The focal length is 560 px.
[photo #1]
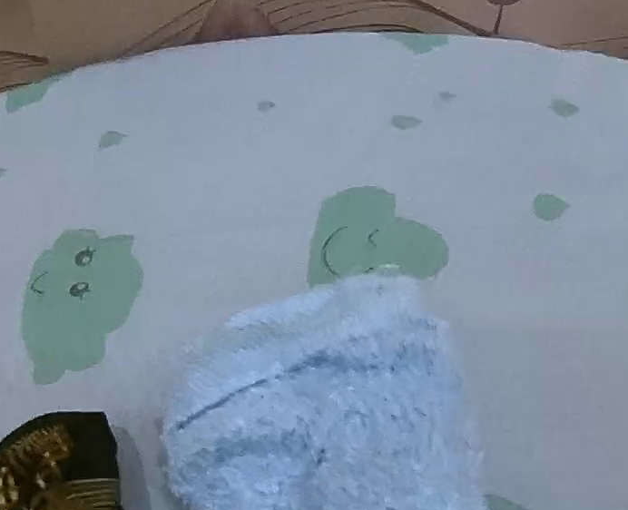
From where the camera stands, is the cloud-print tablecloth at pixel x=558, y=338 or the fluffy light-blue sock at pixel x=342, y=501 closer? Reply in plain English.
Between the fluffy light-blue sock at pixel x=342, y=501 and the cloud-print tablecloth at pixel x=558, y=338, the nearer to the camera turns out to be the fluffy light-blue sock.

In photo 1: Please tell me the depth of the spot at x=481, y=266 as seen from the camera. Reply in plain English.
The estimated depth of the spot at x=481, y=266 from the camera is 0.174 m.

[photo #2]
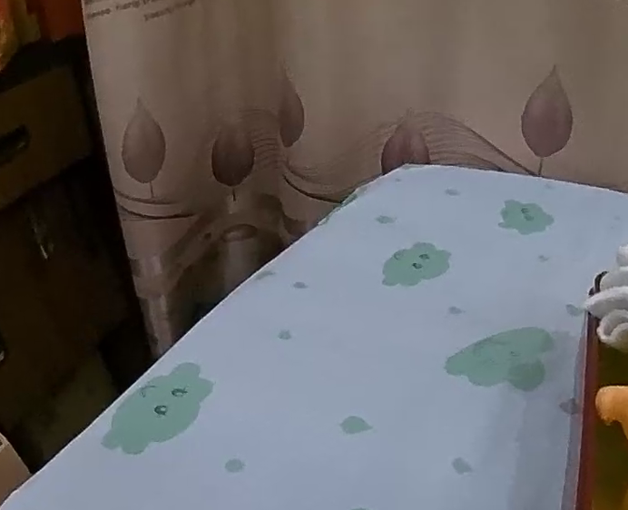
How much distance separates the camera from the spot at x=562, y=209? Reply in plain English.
From the lens, the spot at x=562, y=209 is about 0.458 m away.

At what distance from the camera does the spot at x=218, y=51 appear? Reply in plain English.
The scene depth at the spot at x=218, y=51 is 0.627 m.

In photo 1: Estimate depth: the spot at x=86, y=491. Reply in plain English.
Along the camera's viewing axis, the spot at x=86, y=491 is 0.106 m out.

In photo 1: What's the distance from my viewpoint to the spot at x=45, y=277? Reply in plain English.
The range from the camera to the spot at x=45, y=277 is 0.185 m.

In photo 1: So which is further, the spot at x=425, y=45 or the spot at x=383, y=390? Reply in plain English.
Between the spot at x=425, y=45 and the spot at x=383, y=390, the object deeper in the scene is the spot at x=425, y=45.

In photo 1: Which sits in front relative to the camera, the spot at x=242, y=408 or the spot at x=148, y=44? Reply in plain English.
In the depth comparison of the spot at x=242, y=408 and the spot at x=148, y=44, the closer one is the spot at x=242, y=408.

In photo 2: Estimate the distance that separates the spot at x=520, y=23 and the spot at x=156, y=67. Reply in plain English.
The 3D distance between the spot at x=520, y=23 and the spot at x=156, y=67 comes to 0.365 m.

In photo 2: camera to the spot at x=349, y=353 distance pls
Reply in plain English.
From the lens, the spot at x=349, y=353 is about 0.299 m away.

